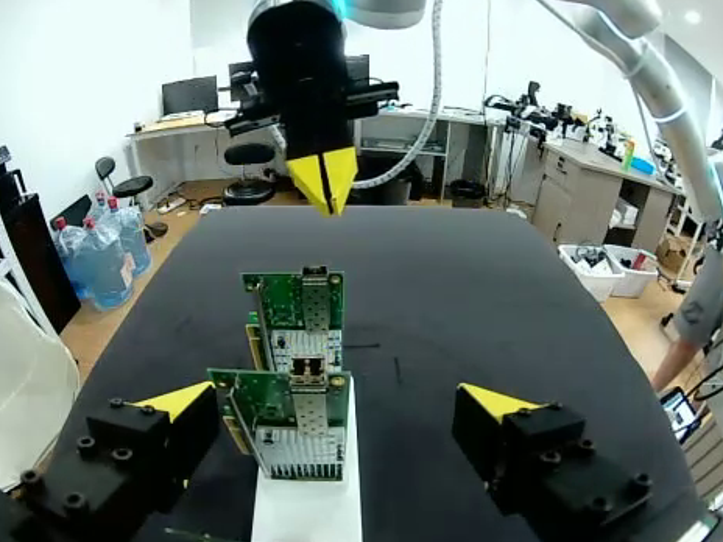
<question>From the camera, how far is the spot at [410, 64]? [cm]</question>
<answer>239.0 cm</answer>
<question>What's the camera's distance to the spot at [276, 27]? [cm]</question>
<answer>17.0 cm</answer>
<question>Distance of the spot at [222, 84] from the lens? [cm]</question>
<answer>253.4 cm</answer>
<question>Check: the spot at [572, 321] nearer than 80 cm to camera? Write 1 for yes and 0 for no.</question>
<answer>1</answer>
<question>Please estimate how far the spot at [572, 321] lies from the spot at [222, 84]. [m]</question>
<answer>3.240 m</answer>
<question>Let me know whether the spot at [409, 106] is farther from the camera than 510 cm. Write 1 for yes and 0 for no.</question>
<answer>0</answer>
